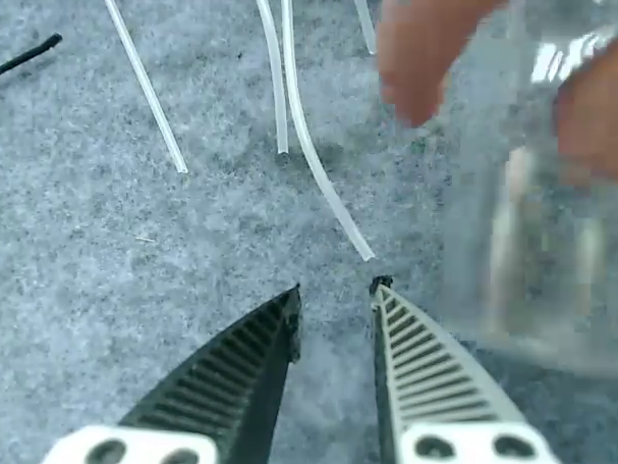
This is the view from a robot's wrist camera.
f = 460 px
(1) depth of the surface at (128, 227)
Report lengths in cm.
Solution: About 15.1cm from the camera.
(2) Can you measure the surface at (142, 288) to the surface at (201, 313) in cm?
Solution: They're about 2.2cm apart.
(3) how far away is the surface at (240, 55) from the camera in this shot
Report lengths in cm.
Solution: It's 14.3cm away.
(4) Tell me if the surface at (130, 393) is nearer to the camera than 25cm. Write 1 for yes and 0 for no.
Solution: 1
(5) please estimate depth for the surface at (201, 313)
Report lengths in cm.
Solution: Estimated at 14.4cm.
